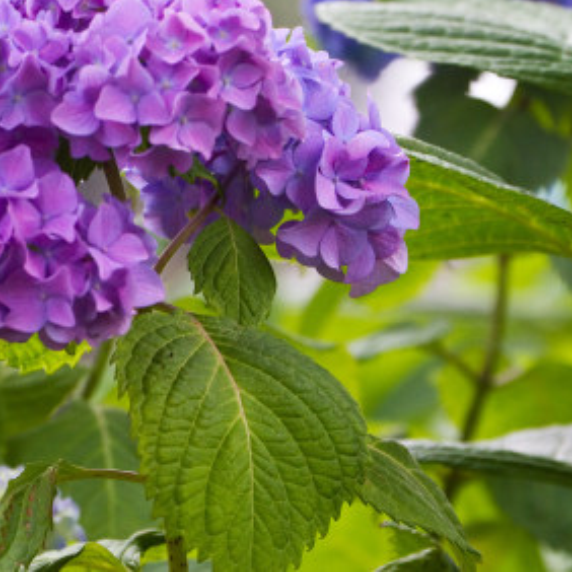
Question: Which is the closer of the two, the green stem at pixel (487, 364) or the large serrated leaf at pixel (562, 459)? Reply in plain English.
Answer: Comparing the green stem at pixel (487, 364) with the large serrated leaf at pixel (562, 459), the nearer to the camera is the large serrated leaf.

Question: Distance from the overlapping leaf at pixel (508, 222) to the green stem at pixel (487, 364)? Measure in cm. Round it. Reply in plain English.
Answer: The real-world distance between the green stem at pixel (487, 364) and the overlapping leaf at pixel (508, 222) is approximately 23 cm.

